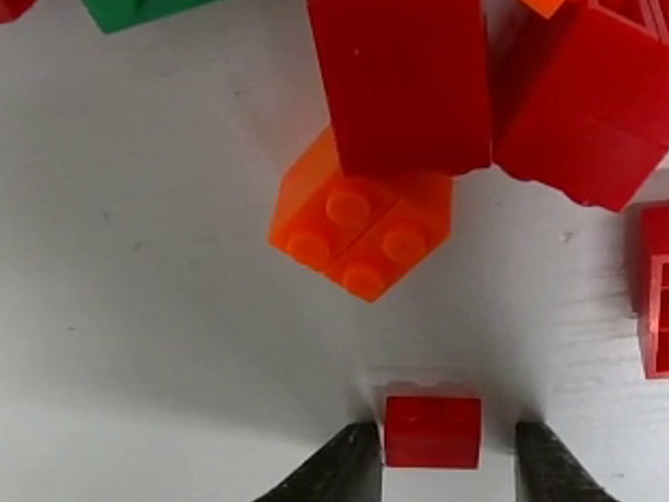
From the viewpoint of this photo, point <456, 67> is 82 mm away.
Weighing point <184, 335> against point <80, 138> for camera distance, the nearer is point <80, 138>.
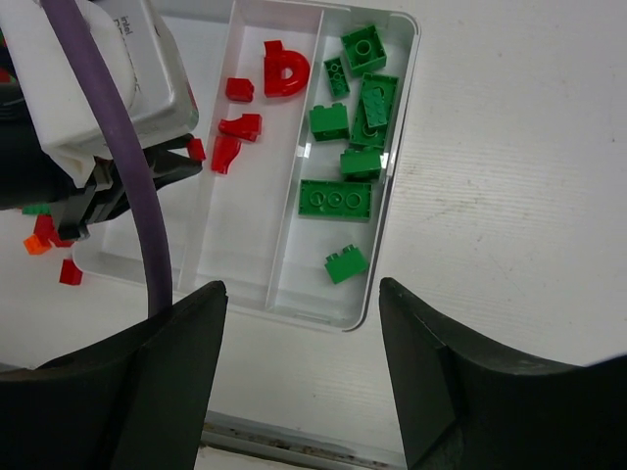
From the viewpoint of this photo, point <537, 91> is 344 mm away.
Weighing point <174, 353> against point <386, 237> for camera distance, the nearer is point <174, 353>.
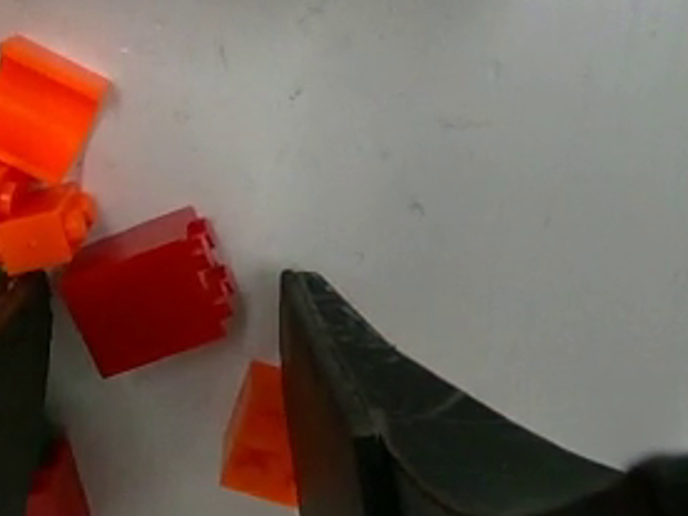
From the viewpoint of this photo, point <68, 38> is 136 mm away.
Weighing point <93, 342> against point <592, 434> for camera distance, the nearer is point <93, 342>.
